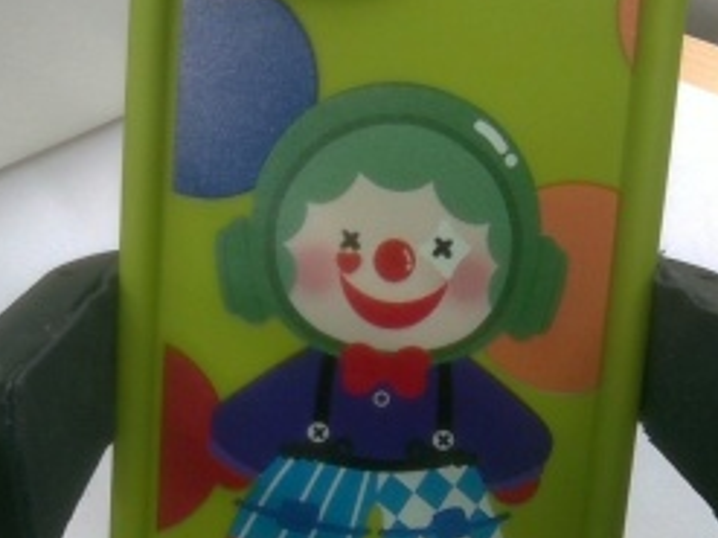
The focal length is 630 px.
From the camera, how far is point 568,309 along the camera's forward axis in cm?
8.2

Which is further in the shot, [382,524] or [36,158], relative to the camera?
[36,158]

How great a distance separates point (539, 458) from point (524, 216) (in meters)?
0.033

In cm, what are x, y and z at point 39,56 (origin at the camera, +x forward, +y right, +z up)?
(27.5, -14.7, 9.7)

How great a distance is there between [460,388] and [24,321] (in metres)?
0.053

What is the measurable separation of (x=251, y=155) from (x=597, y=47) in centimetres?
4.4

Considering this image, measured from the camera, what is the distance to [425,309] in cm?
8.1

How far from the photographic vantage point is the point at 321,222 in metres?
0.077

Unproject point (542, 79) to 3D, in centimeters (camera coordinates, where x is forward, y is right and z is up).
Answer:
(7.7, 2.2, 2.3)

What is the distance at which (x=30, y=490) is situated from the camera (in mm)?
60

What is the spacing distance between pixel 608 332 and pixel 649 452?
149 mm

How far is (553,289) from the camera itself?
81 mm

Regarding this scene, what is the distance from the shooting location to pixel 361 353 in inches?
3.21

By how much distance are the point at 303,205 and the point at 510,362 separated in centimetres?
3.3

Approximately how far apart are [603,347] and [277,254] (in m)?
0.043

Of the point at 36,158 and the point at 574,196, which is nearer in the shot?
the point at 574,196

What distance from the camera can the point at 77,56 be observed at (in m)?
0.287

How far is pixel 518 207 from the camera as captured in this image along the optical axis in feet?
0.259

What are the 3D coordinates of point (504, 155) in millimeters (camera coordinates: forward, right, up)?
(78, 18, 14)

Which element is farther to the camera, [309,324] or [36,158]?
[36,158]

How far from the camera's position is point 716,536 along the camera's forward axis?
0.632 feet
